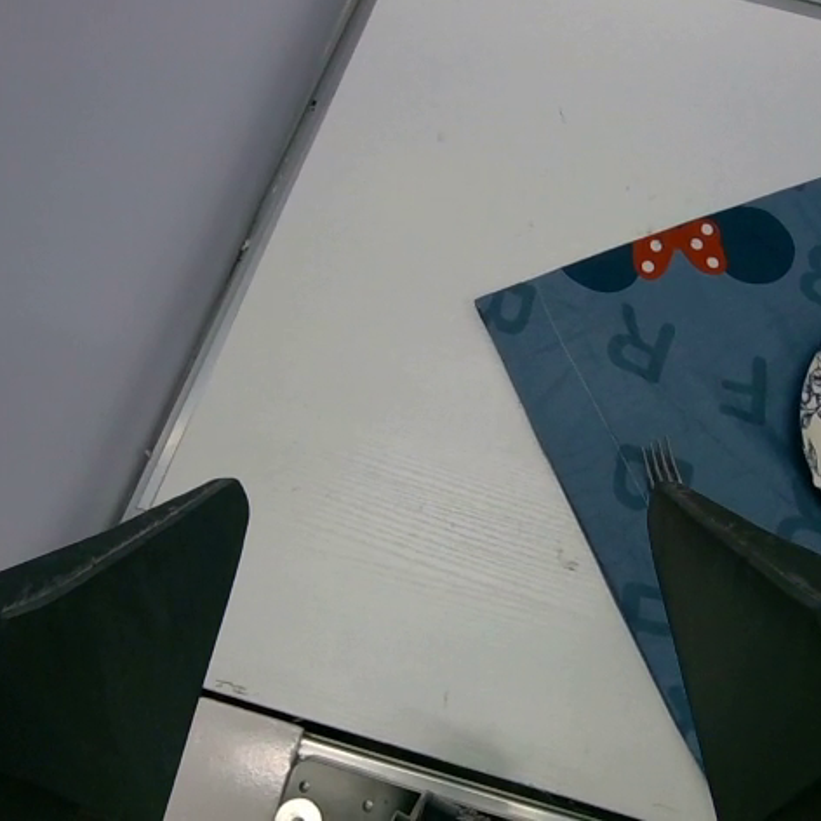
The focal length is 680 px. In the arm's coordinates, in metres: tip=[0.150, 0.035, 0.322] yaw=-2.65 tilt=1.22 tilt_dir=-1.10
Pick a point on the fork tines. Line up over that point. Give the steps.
Fork tines: at (661, 460)
Spot straight below the gripper: (443, 599)
Gap right in the picture ≈ 0.153 m
Gap up in the picture ≈ 0.097 m
Picture right, in the arm's axes = (cos(yaw), sin(yaw)) = (cos(-2.65), sin(-2.65)) = (-0.882, -0.472)
Picture up, in the arm's axes = (-sin(yaw), cos(yaw)) = (0.472, -0.882)
Move = gap right × picture right + gap up × picture up = 0.153 × (-0.882, -0.472) + 0.097 × (0.472, -0.882) = (-0.089, -0.158) m
Target = tip + move = (0.150, 0.035) + (-0.089, -0.158) = (0.061, -0.123) m
Distance to move = √((-0.089)² + (-0.158)²) = 0.181 m
Lined up before moving (within 0.02 m)? 0.181 ≥ 0.02, so no
